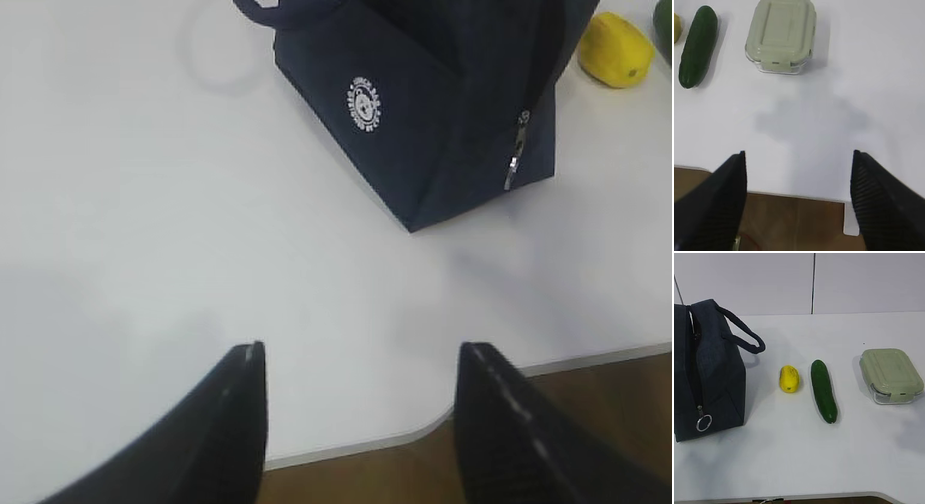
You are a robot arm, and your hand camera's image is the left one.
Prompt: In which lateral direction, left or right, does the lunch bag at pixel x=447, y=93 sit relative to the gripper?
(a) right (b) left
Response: (a)

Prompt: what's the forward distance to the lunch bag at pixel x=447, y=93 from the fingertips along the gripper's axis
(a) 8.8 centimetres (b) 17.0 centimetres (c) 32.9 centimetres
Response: (b)

